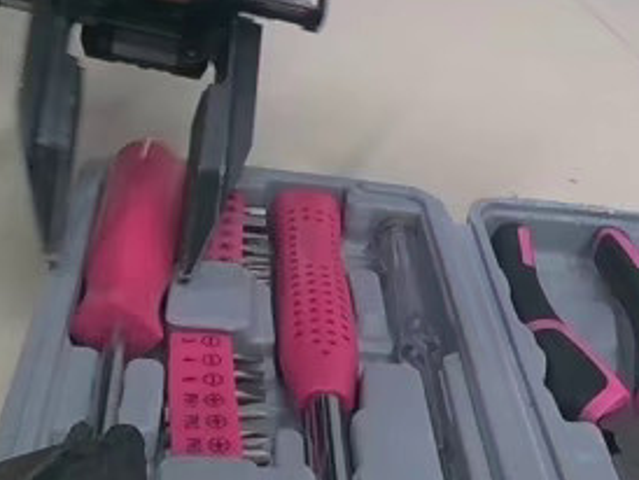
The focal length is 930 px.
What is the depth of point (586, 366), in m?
0.26
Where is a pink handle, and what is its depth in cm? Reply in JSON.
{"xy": [129, 264], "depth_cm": 24.5}
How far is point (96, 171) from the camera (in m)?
0.28
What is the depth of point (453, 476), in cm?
22.6
